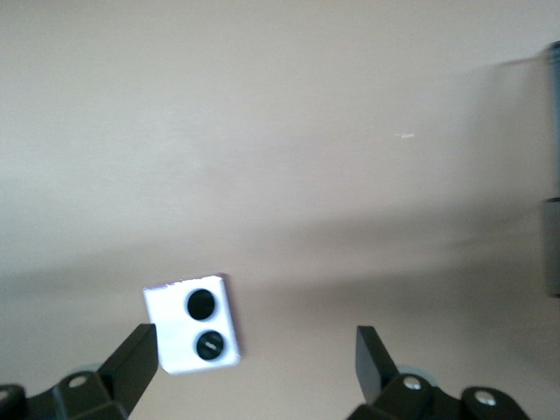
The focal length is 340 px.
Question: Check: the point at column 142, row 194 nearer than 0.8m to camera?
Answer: Yes

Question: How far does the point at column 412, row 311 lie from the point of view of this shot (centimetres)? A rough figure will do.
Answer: 32

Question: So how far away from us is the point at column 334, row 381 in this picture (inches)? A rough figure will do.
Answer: 13

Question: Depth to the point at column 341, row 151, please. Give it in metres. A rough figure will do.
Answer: 0.31

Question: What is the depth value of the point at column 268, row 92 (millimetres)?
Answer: 315

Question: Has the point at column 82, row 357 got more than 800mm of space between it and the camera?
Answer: No

